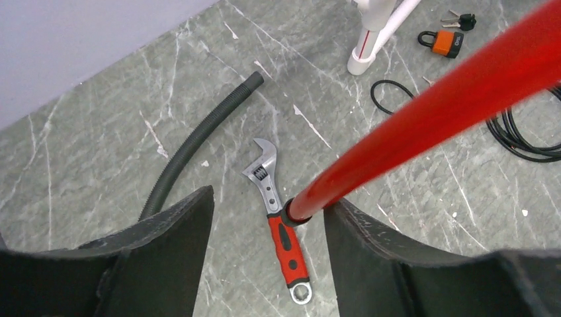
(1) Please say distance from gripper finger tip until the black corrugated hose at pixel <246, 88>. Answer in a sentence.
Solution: The gap is 36.8 cm.
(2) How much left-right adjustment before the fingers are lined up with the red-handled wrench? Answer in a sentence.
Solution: I'd say 2.6 cm to the left.
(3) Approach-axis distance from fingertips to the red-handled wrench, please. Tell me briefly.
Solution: Estimated 18.9 cm.
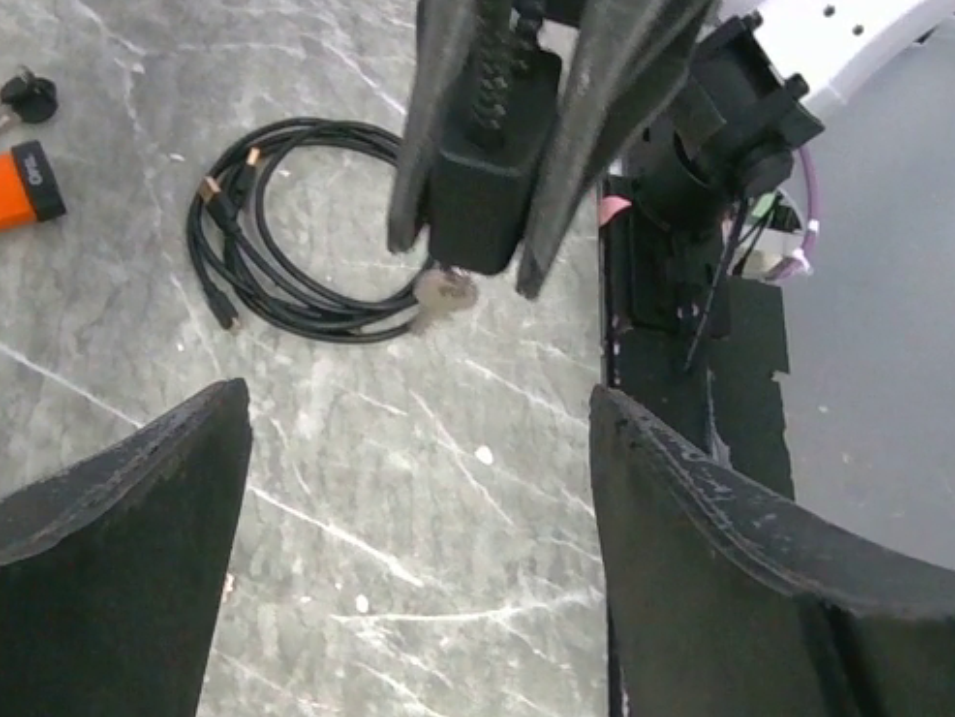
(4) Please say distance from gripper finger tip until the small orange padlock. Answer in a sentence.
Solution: The gap is 41.0 cm.
